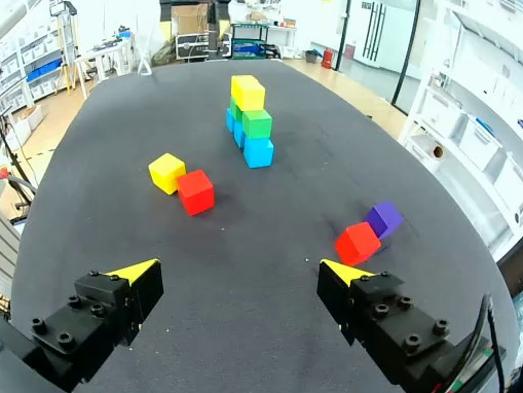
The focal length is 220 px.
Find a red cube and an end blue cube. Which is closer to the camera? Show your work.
Red cube: at (194, 186), depth ≈ 20.7 cm
End blue cube: at (258, 150), depth ≈ 26.5 cm
Compare the depths: 20.7 < 26.5
Closer to the camera: red cube
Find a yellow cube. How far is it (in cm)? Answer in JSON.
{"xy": [166, 168], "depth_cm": 22.2}
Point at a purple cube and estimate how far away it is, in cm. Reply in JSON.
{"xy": [383, 217], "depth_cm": 19.6}
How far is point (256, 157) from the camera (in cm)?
26.9
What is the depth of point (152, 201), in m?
0.226
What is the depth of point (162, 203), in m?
0.225
